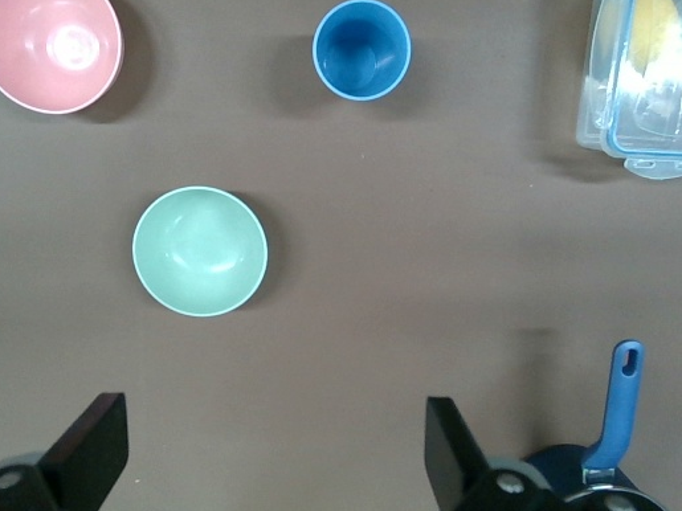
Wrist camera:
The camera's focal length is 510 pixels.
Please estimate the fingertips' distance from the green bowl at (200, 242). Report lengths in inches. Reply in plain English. Distance from the claw tips to the green bowl at (200, 242) is estimated at 16.4 inches.
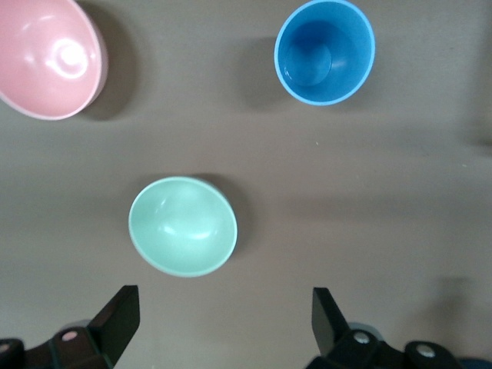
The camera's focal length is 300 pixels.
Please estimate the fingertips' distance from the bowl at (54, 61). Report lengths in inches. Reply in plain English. Distance from the claw tips to the bowl at (54, 61) is estimated at 14.0 inches.
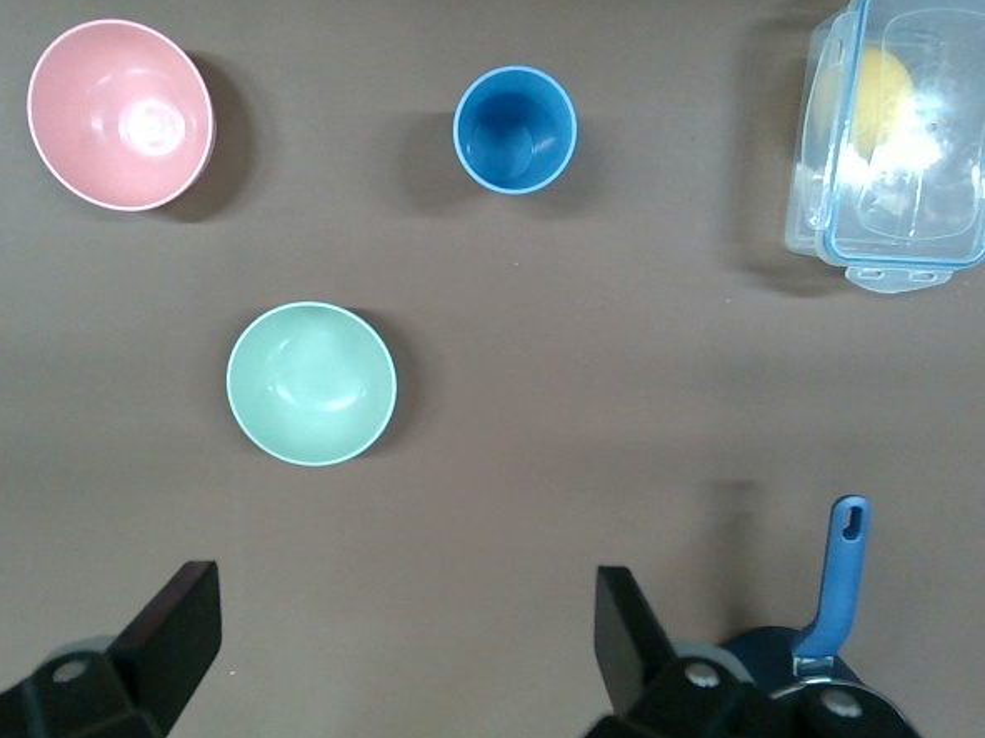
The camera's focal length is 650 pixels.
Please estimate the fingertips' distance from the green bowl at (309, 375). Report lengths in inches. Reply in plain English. Distance from the claw tips to the green bowl at (309, 375) is estimated at 16.5 inches.
